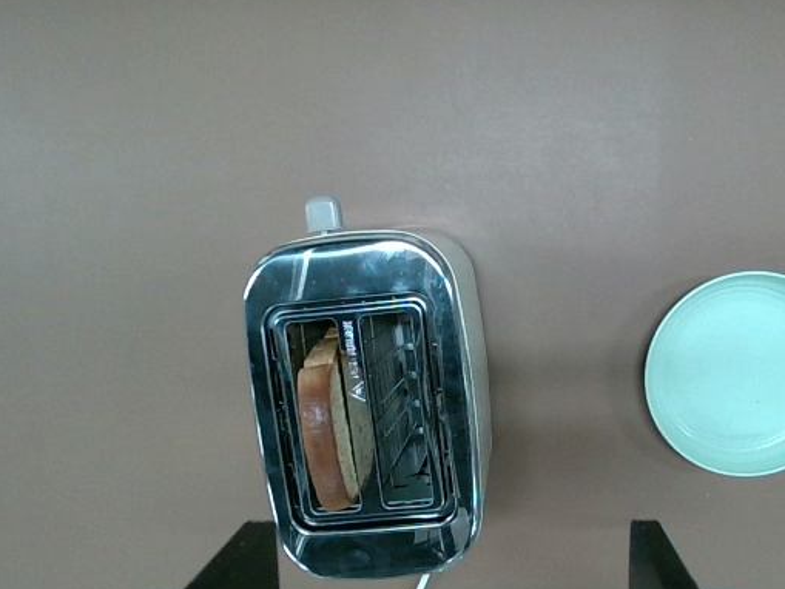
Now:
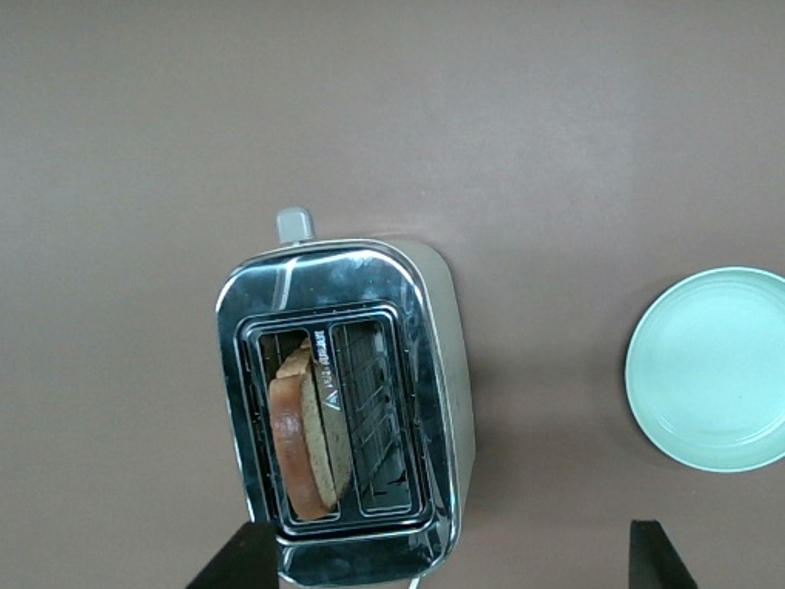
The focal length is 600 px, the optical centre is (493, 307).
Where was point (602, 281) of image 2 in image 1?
[624, 281]
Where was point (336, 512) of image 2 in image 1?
[358, 504]
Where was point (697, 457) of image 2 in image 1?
[714, 460]
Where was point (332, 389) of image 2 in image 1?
[358, 380]
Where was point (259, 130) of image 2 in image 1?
[285, 118]
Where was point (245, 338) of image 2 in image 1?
[272, 326]
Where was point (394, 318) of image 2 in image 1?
[423, 311]
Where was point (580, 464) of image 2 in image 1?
[595, 464]
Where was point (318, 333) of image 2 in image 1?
[346, 324]
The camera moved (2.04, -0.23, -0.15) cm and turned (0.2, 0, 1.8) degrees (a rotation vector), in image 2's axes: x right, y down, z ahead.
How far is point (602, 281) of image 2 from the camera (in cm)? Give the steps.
In image 1: (624, 281)
Lens distortion: small
Without the rotation = (624, 281) rotated by (-0.2, 0, -1.8) degrees = (623, 279)
Shift in x = 623 - 602 = 21 px
Pixels from centre = 623 - 493 = 130 px
Depth = (focal length * move right - pixels from centre * move ahead) / shift = (600 * 2.04 - 130 * (-0.15)) / 21 = (1224 - (-19.5)) / 21 = 1243.5 / 21 = 59.2 cm
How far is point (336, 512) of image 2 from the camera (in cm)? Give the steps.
In image 1: (358, 504)
Lens distortion: small
Without the rotation = (358, 504) rotated by (-0.2, 0, -1.8) degrees = (364, 510)
Shift in x = 364 - 336 = 28 px
Pixels from centre = 364 - 493 = -129 px
Depth = (focal length * move right - pixels from centre * move ahead) / shift = (600 * 2.04 - (-129) * (-0.15)) / 28 = (1224 - 19.35) / 28 = 1204.65 / 28 = 43.0 cm
